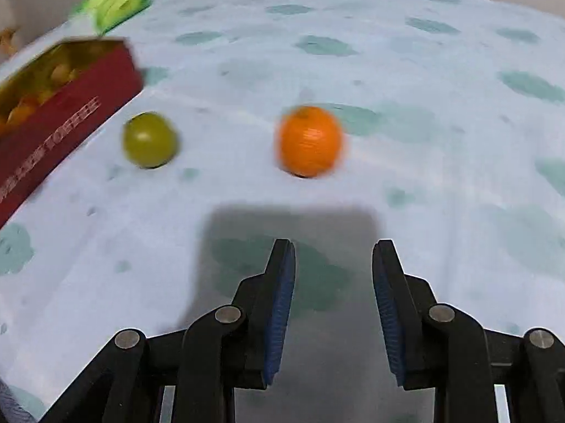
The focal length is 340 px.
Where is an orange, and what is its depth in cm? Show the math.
Pixel: (310, 140)
Edges: (309, 106), (309, 178)
Size in pixels = 178 - 106 = 72 px
Physical size ≈ 4.0 cm
Depth = focal length * physical size / size in pixels = 340 * 4.0 / 72 = 18.9 cm
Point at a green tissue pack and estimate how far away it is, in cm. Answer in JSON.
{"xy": [118, 1], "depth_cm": 43.9}
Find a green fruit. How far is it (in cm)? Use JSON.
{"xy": [151, 139], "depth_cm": 18.8}
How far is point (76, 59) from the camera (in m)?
0.315
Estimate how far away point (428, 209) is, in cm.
17.7
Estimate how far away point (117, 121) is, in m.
0.249
